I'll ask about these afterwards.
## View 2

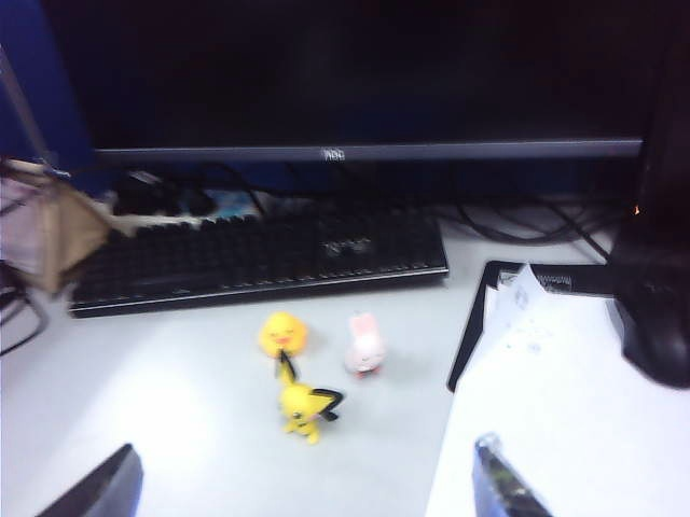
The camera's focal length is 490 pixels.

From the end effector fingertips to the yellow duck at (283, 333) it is 0.364 m.
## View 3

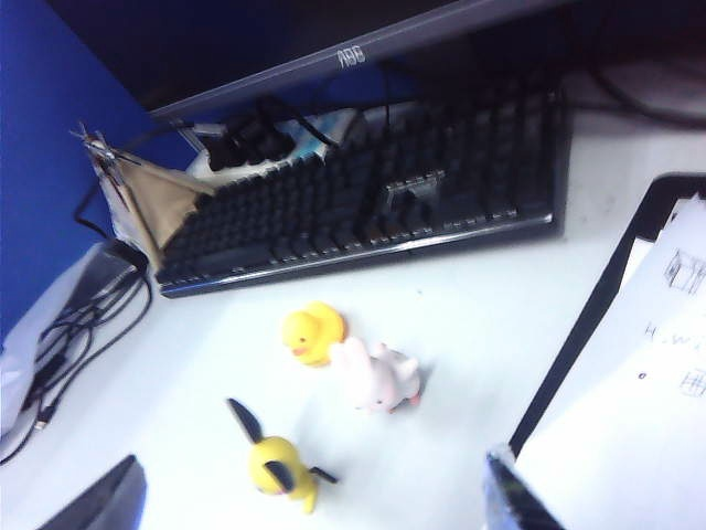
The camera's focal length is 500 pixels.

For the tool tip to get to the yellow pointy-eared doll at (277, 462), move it 0.036 m to the left, 0.145 m down and 0.107 m forward.
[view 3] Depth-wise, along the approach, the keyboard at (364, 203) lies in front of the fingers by 0.309 m.
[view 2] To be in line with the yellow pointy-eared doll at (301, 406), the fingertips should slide 0.032 m to the left.
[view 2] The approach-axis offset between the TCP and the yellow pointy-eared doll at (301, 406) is 0.192 m.
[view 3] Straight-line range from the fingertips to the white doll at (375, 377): 0.172 m.
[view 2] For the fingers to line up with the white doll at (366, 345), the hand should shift 0.016 m to the right.
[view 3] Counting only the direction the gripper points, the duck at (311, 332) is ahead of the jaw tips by 0.211 m.
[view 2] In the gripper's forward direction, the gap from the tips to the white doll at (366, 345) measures 0.242 m.
